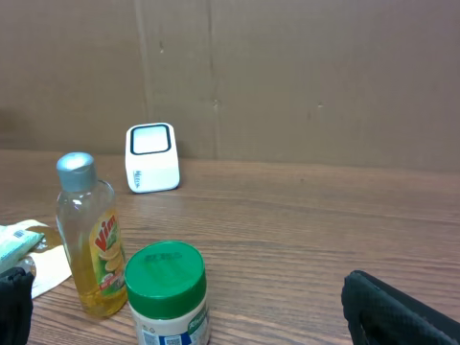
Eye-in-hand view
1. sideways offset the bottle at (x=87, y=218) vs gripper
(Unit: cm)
9.5 cm to the left
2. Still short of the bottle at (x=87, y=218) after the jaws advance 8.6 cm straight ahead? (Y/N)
Y
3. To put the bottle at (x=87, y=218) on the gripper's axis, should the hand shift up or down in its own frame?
down
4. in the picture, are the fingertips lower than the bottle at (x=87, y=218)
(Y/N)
Y
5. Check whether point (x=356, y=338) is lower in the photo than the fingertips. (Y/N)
Y
